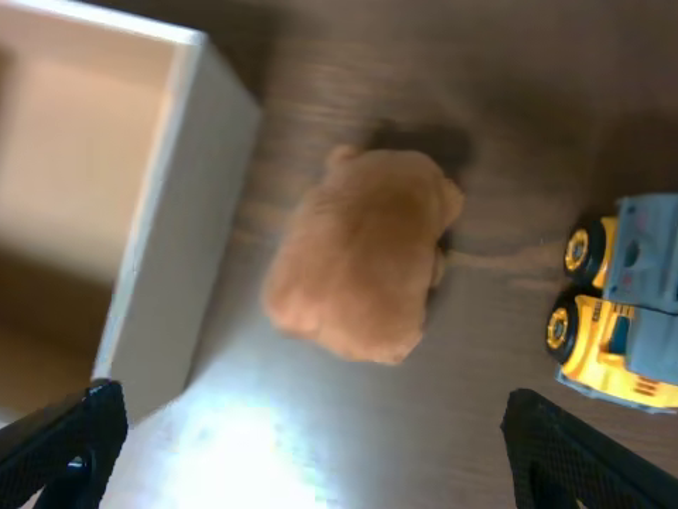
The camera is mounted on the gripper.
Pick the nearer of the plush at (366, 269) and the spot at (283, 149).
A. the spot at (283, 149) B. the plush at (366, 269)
B

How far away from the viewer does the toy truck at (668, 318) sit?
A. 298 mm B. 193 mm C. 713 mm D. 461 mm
B

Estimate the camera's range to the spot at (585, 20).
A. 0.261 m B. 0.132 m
A

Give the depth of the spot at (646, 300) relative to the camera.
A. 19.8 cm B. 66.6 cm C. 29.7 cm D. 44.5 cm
A

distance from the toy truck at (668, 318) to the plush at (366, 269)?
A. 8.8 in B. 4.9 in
B

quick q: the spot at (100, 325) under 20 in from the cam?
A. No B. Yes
B

